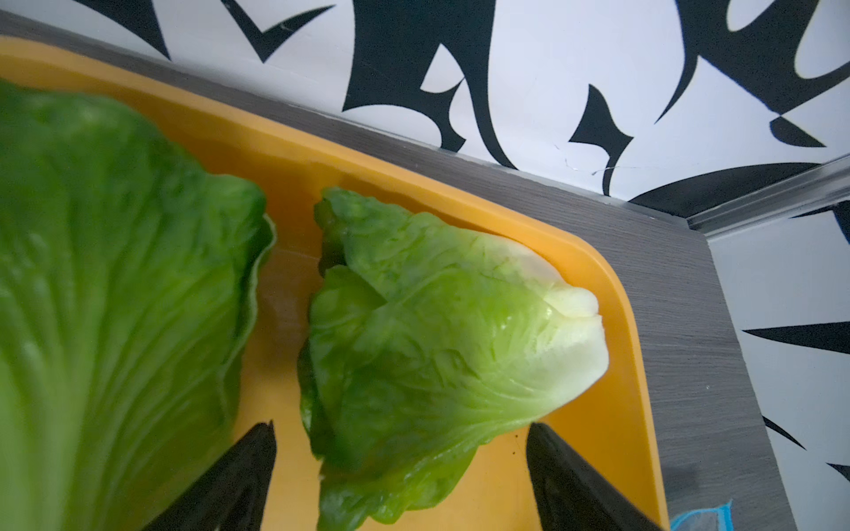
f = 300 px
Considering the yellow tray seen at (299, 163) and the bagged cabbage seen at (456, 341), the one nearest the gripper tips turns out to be the bagged cabbage.
